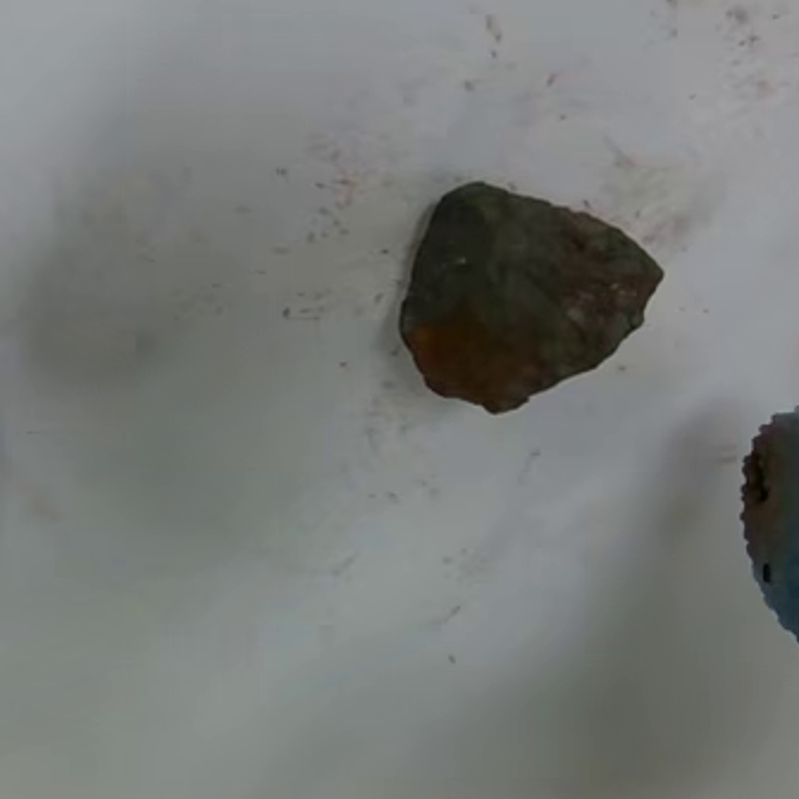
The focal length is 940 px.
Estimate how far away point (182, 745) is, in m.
0.16
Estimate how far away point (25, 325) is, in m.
0.12
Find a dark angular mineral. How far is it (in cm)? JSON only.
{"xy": [518, 296], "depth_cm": 10.3}
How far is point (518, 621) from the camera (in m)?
0.15
